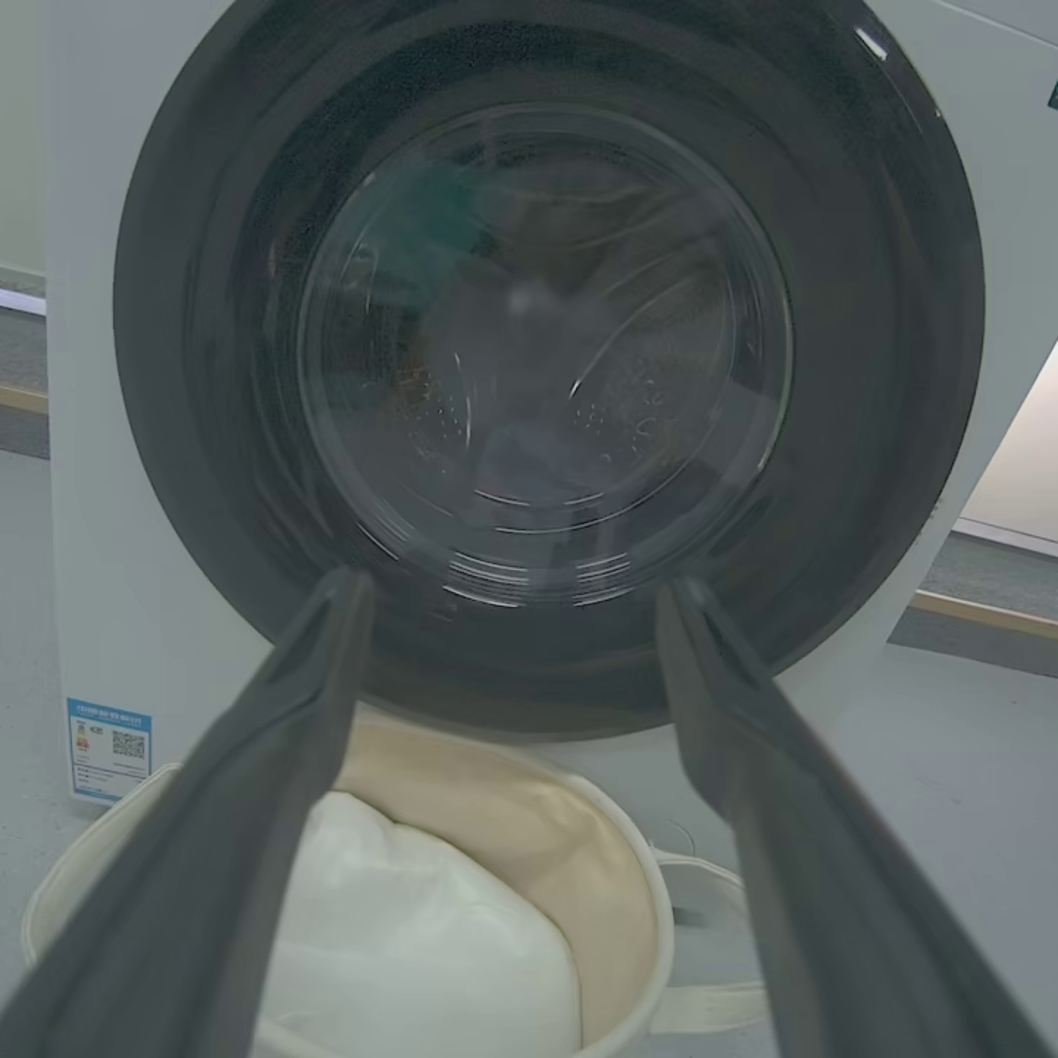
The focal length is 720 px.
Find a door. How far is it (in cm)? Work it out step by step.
Pixel: (889, 368)
Endpoints: (118, 369), (977, 369)
Apparent size = 977 − 118 = 859 px
True size ≈ 45.7 cm
Distance = focal length × true size ÷ apparent size = 720 × 45.7 ÷ 859 = 38.3 cm
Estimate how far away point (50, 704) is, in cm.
69.1
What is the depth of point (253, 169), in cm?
34.8
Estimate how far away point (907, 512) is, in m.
0.41
